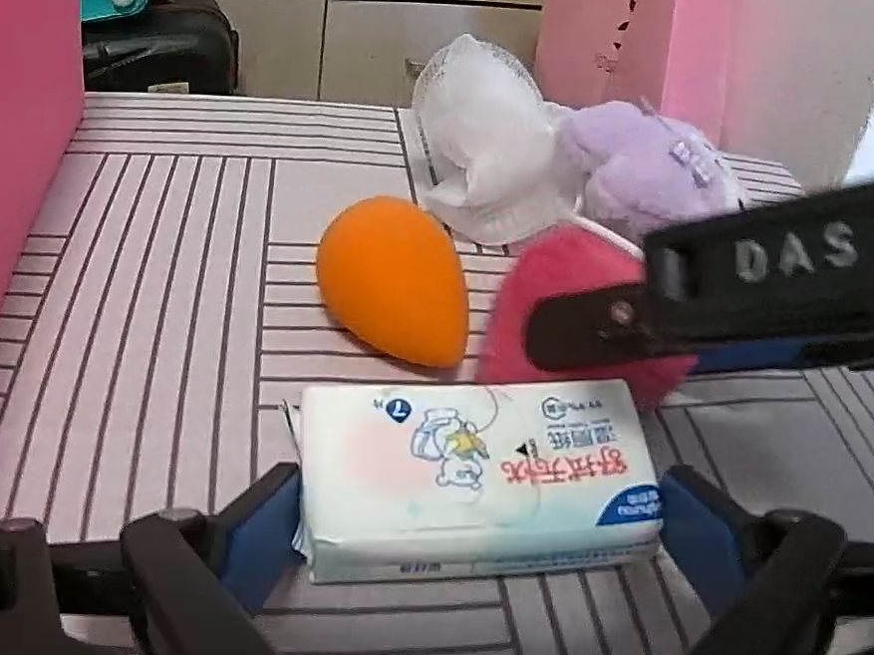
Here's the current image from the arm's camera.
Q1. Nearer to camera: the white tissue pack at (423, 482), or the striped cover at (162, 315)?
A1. The white tissue pack

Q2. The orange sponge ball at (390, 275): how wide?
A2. 4.2 centimetres

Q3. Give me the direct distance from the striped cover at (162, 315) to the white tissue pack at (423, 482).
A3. 10.9 centimetres

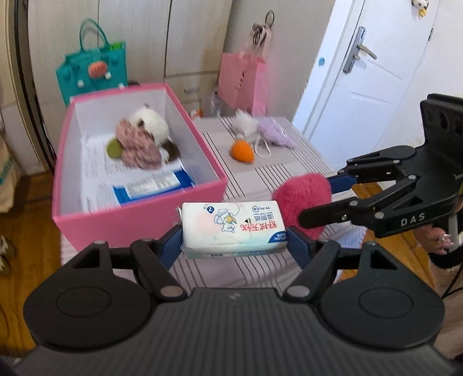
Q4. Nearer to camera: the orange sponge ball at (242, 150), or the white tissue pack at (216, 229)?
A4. The white tissue pack

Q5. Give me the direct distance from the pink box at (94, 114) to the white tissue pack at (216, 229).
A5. 38.0 centimetres

